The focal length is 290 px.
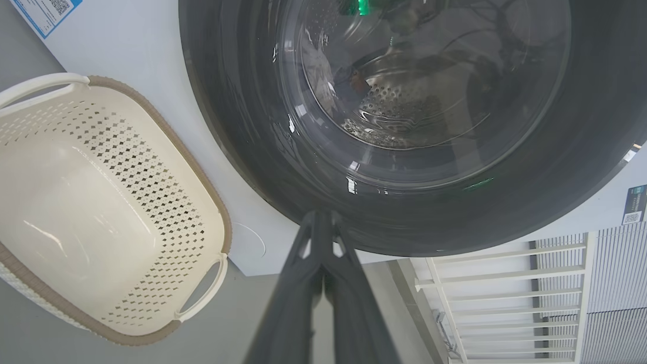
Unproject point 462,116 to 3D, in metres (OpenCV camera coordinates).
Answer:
(0.164, -0.077, 0.328)

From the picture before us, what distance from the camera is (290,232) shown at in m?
0.482

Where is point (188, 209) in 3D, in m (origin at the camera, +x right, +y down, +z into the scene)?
(-0.210, 0.043, 0.453)

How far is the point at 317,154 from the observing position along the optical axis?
38.3 cm

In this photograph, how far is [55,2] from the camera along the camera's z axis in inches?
12.97

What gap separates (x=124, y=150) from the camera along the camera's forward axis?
412 millimetres

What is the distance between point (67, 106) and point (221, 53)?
19.5 centimetres

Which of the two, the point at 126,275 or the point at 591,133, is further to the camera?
the point at 126,275

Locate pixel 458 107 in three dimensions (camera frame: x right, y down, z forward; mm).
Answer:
(158, -86, 325)

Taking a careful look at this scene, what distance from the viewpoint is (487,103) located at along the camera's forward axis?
30.7 centimetres

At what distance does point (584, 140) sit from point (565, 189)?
55mm

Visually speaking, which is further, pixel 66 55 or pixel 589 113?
pixel 66 55

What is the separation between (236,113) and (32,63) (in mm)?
315

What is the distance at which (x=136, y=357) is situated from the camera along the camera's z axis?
41.7cm

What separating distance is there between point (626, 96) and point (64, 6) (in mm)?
613

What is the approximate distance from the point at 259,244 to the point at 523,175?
0.416m

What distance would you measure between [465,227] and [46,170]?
0.555m

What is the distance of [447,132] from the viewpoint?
13.50 inches

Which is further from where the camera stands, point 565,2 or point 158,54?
point 158,54

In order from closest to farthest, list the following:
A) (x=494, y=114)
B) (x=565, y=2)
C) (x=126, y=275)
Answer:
(x=565, y=2) < (x=494, y=114) < (x=126, y=275)

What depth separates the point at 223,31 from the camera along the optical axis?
0.280 metres

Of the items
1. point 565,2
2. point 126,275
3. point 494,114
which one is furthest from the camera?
point 126,275

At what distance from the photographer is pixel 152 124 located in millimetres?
385
